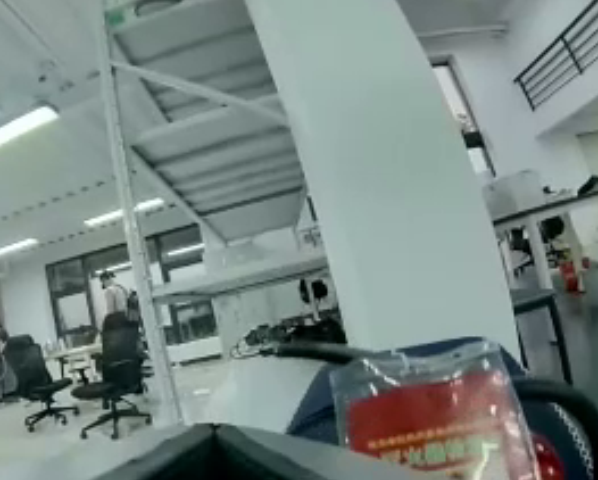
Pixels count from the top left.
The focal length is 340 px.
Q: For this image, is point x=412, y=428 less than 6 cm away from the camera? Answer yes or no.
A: No
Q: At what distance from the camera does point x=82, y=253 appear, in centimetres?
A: 426.3 cm
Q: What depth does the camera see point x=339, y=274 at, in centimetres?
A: 64.0 cm
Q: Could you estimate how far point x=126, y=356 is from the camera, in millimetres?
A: 2761 mm
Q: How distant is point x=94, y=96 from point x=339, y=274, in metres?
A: 2.574 m
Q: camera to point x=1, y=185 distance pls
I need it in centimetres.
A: 299.2 cm
